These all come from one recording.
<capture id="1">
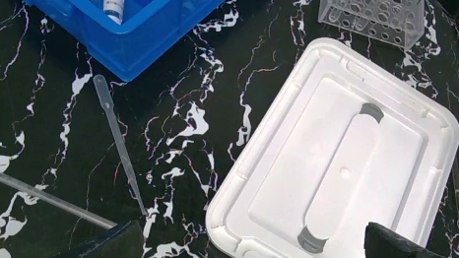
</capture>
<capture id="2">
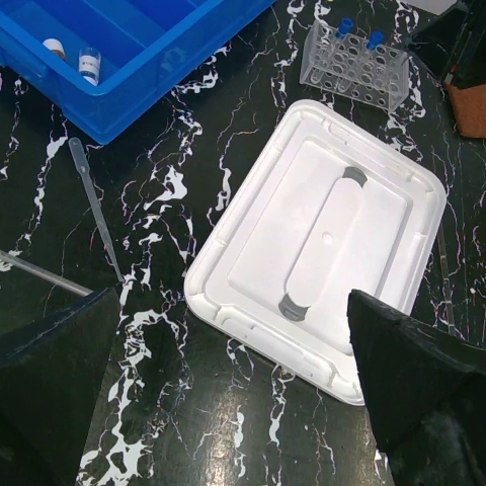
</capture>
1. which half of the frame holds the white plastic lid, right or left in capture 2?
right
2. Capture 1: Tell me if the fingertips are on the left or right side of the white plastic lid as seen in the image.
left
